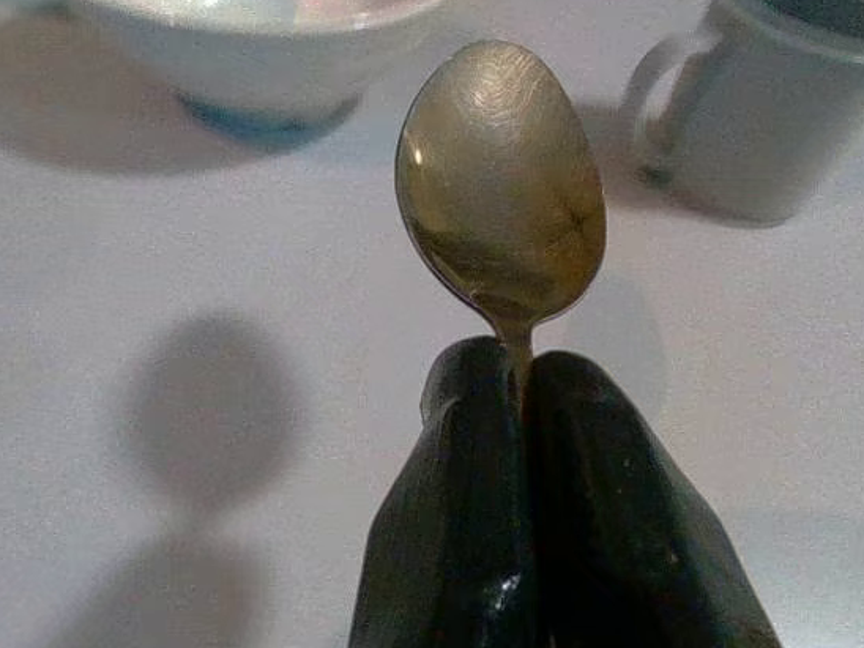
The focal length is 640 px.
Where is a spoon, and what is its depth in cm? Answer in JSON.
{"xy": [503, 189], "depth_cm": 11.8}
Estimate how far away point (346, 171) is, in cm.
25.4
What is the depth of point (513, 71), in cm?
12.7
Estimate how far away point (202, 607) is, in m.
0.15
